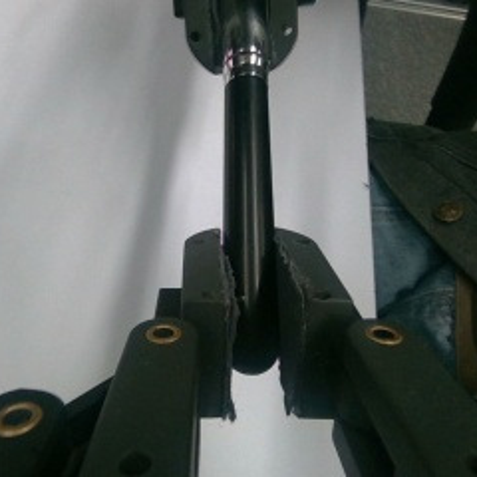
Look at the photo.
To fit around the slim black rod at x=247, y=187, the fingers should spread 1 cm.
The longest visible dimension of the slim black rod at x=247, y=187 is 7 cm.
